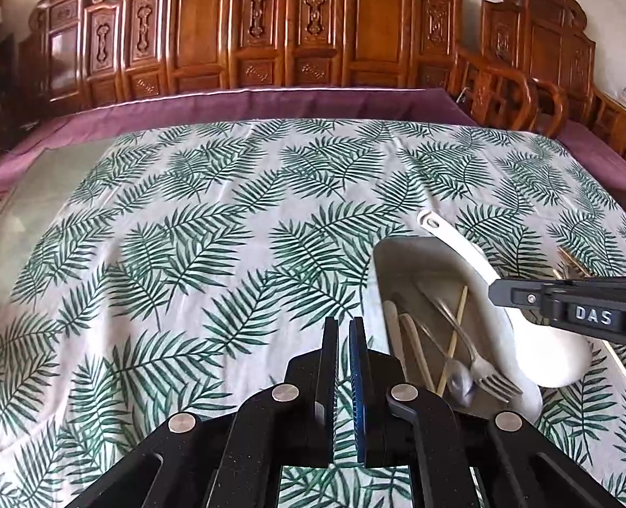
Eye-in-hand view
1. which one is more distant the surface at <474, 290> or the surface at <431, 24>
The surface at <431, 24>
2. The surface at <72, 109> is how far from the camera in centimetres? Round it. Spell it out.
One hundred fourteen centimetres
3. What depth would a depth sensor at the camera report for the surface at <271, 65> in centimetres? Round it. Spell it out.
One hundred thirteen centimetres
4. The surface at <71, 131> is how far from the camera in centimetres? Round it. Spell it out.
Ninety-eight centimetres
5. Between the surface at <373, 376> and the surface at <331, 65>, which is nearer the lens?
The surface at <373, 376>
